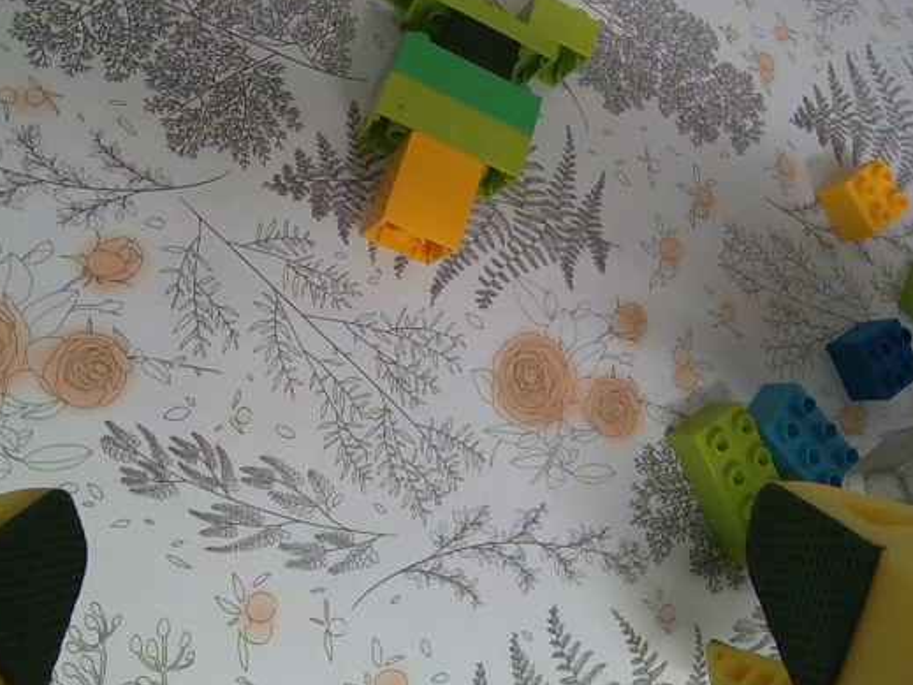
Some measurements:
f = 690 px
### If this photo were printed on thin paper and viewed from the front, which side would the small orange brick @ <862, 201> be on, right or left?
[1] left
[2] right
2

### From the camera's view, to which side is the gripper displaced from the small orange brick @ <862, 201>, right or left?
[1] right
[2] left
2

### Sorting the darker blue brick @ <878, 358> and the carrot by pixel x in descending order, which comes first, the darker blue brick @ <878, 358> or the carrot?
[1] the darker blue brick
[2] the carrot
1

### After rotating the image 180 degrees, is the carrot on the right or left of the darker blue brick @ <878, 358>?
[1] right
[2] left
1

